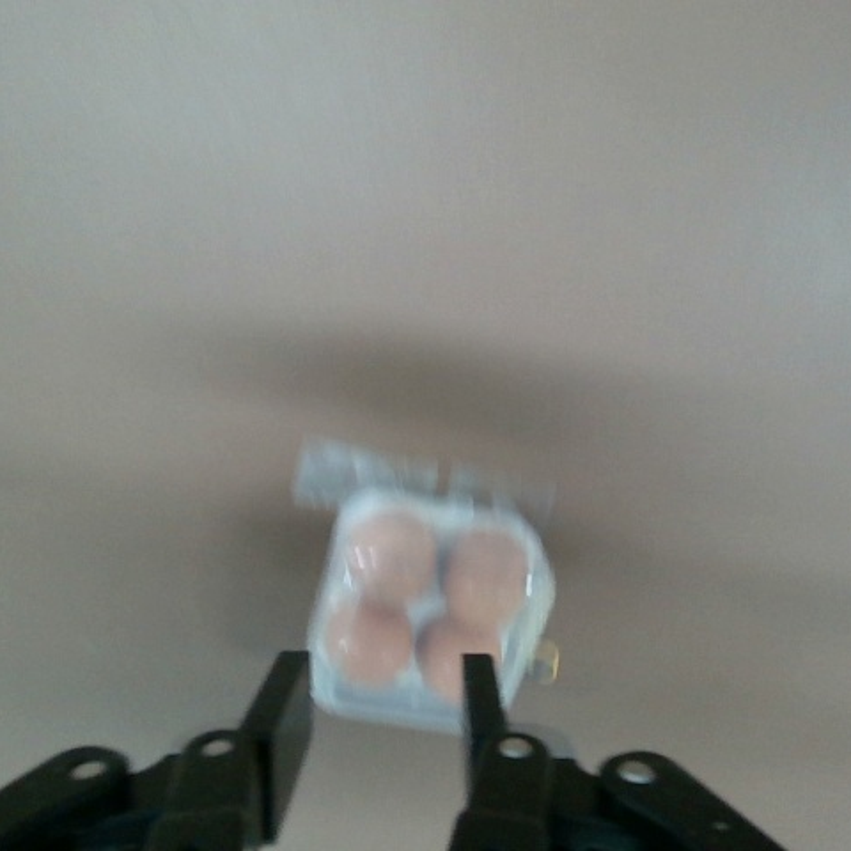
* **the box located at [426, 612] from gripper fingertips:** 171 mm.
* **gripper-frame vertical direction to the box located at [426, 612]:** Down.
